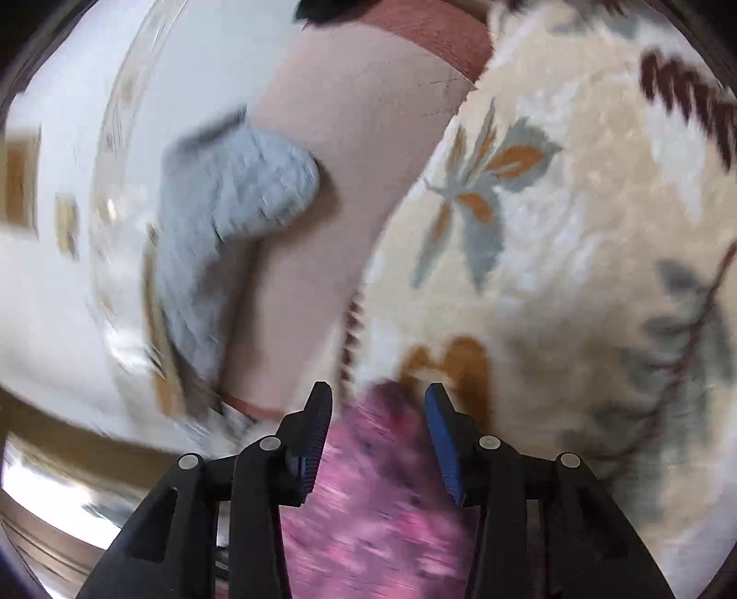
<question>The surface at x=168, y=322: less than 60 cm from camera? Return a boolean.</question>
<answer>true</answer>
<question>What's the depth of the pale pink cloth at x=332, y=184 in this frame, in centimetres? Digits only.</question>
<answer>28.1</answer>
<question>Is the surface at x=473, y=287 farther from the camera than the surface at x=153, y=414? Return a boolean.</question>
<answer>false</answer>
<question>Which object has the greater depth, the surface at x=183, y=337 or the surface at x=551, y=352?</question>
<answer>surface at x=183, y=337</answer>
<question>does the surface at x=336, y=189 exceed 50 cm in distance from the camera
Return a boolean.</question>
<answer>false</answer>
